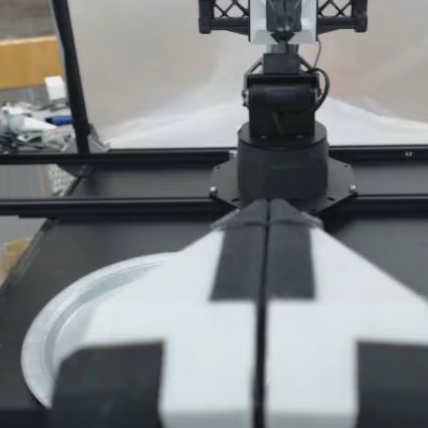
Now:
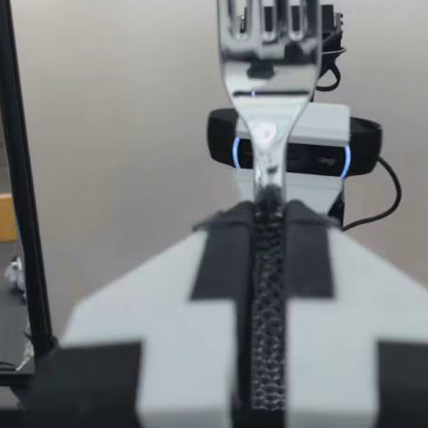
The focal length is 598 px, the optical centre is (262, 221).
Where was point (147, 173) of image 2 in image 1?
out of view
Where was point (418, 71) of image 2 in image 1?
out of view
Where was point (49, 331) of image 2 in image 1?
[86, 118]
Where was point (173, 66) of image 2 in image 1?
out of view
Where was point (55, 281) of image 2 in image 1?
[87, 79]
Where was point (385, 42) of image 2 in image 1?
out of view
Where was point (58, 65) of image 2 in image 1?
out of view
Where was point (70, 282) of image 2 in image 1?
[99, 80]
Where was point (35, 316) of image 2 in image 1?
[74, 105]
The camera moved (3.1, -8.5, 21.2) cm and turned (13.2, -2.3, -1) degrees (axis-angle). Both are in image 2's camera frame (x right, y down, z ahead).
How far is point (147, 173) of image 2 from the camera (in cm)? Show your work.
In image 1: out of view, so can't triangulate
Estimated depth ≈ 76.5 cm
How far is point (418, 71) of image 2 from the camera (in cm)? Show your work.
In image 1: out of view, so can't triangulate
Estimated depth ≈ 77.1 cm
